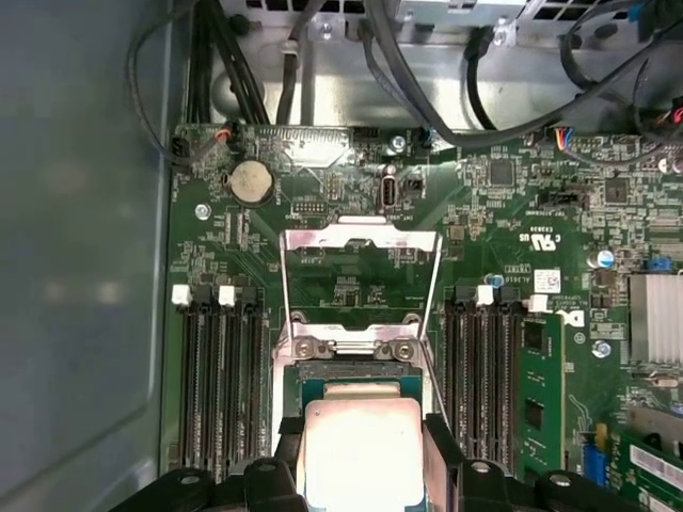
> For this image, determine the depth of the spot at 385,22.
14.3 cm, roughly.
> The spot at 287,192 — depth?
About 20.7 cm from the camera.
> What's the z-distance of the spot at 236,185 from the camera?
Close to 20.1 cm.
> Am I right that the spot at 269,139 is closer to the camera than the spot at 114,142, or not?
No
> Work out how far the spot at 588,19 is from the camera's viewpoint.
Roughly 20.7 cm.
